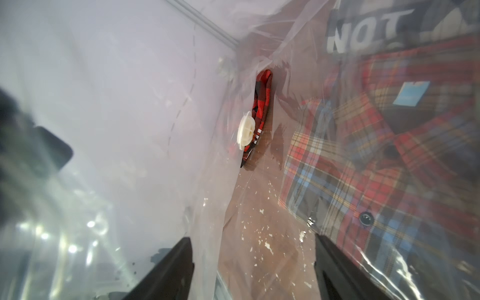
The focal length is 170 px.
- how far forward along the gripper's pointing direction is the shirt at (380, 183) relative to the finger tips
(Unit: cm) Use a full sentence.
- For the fingertips to be even with the shirt at (380, 183), the arm must advance 10.8 centimeters.
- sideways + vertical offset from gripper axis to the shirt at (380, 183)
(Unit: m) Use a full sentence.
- To line the gripper up with the shirt at (380, 183) in its own frame, it should move 0.172 meters to the right and 0.042 meters down.
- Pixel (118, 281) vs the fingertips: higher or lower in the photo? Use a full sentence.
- Pixel (118, 281) is lower in the photo.
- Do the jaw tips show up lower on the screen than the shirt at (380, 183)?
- Yes.
